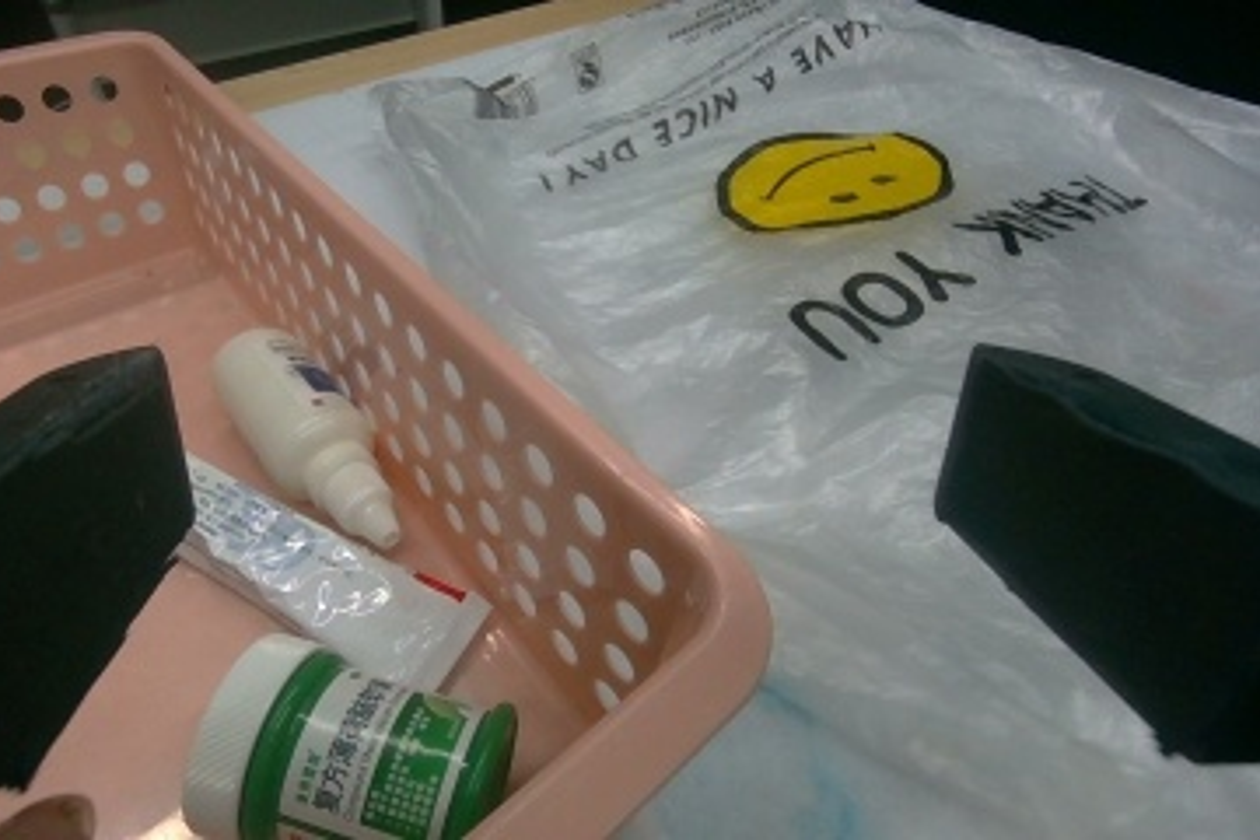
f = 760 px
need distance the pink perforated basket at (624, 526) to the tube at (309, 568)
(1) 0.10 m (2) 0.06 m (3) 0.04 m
(1) 0.10 m
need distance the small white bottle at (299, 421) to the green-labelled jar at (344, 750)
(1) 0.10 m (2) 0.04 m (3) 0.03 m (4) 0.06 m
(1) 0.10 m
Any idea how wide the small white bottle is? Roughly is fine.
0.03 m
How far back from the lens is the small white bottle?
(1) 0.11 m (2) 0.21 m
(2) 0.21 m
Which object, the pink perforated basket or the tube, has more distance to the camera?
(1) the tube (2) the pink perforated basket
(1) the tube
